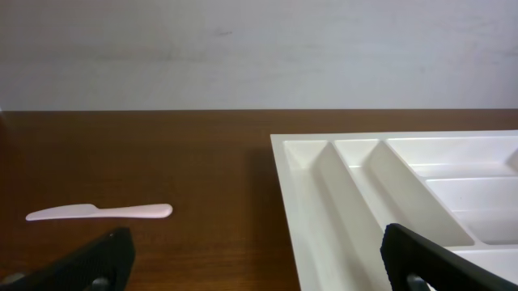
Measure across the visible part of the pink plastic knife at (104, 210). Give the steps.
True size ~ 17.7 cm
Opposite edges: (30, 213), (172, 209)
Apparent size = sqrt((172 - 30)**2 + (213 - 209)**2) = 142 px
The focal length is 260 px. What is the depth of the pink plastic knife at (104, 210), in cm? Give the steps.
Depth = focal length * true size / apparent size = 260 * 17.7 / 142 = 32.4 cm
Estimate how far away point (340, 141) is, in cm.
40.6
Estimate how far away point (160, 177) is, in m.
0.40
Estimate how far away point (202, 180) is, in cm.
39.1
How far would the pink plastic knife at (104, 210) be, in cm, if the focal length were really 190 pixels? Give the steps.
Depth = focal length * true size / apparent size = 190 * 17.7 / 142 = 23.7 cm
